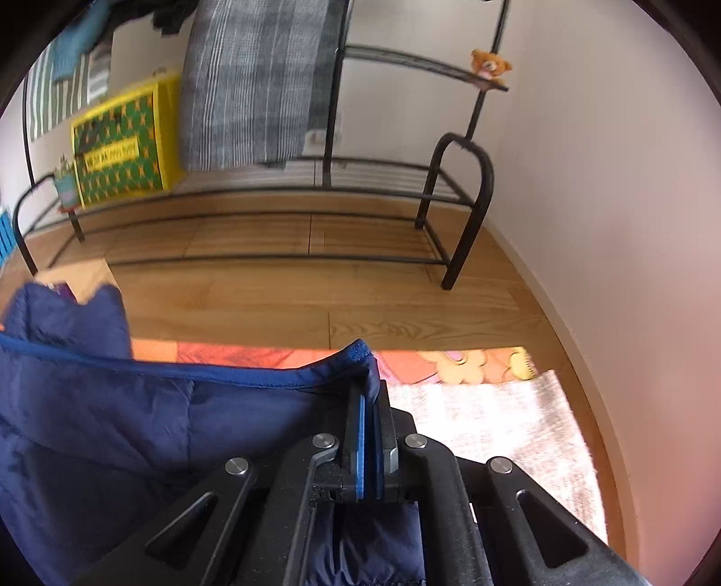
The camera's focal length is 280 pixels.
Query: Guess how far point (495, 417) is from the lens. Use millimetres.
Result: 190
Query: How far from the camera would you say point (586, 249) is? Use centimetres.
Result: 60.9
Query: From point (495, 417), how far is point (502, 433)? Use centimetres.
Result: 1.5
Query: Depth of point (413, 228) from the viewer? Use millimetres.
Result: 927
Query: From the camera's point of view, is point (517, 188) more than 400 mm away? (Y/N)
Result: Y.
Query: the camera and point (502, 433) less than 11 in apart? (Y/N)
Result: Y.
